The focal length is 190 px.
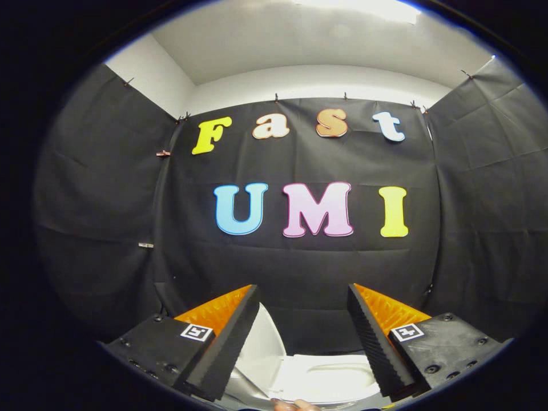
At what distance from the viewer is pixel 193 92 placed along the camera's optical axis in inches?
61.99

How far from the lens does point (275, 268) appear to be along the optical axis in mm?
879

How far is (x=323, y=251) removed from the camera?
850mm

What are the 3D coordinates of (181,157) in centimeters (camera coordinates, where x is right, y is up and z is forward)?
(-70.7, 40.6, 124.1)

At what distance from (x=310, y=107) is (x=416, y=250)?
47.68 inches

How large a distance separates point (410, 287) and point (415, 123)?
3.978 feet

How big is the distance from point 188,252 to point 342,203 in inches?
37.01

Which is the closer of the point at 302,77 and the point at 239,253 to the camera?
the point at 239,253

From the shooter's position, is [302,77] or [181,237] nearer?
[181,237]

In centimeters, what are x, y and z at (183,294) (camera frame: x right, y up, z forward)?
(-61.4, -62.9, 97.6)

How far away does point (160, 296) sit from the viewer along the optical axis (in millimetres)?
950

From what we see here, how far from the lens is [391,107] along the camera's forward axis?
0.949 metres

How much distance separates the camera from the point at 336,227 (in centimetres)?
86.8

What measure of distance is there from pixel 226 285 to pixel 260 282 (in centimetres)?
20.3

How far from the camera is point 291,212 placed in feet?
3.084

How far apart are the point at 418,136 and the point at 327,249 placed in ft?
3.310

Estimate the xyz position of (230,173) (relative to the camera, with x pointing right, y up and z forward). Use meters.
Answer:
(-0.262, 0.216, 1.090)

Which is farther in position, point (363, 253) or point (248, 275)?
point (248, 275)

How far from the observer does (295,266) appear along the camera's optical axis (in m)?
0.858

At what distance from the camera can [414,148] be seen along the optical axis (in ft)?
2.806

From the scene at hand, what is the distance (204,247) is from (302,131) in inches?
38.37
